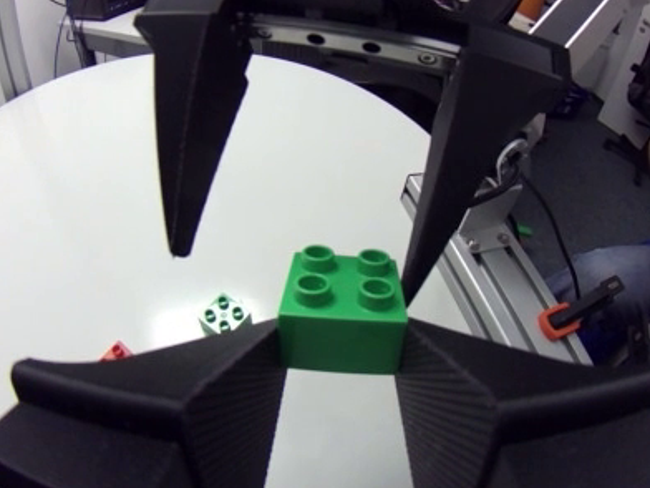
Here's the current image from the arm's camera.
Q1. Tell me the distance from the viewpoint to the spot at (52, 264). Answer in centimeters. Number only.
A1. 31.8

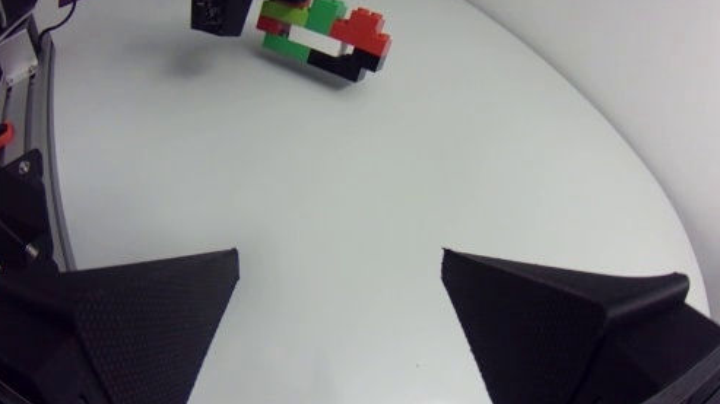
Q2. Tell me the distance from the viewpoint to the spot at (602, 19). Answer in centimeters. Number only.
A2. 47.0

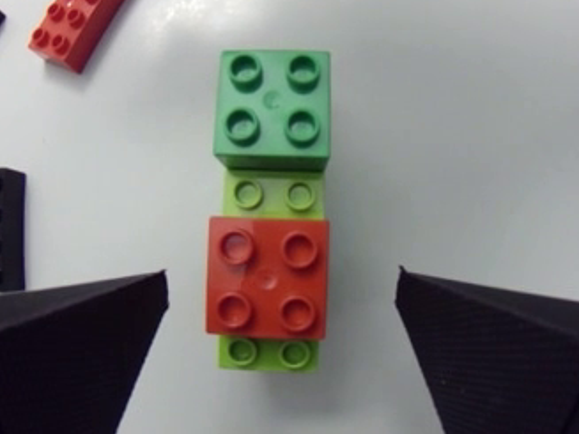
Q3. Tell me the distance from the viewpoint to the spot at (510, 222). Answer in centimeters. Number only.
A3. 17.8

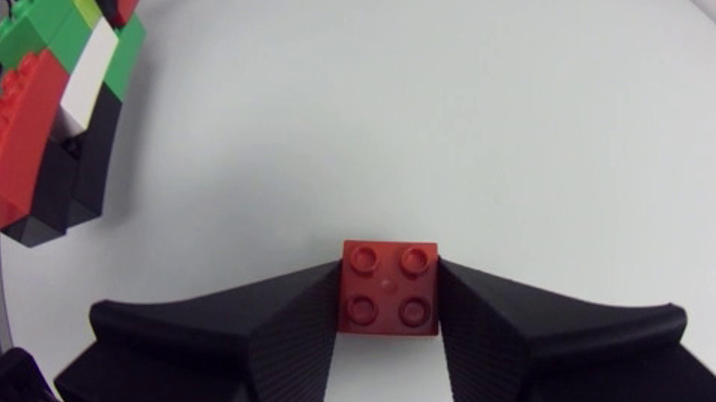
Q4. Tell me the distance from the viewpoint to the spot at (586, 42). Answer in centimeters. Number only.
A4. 20.4

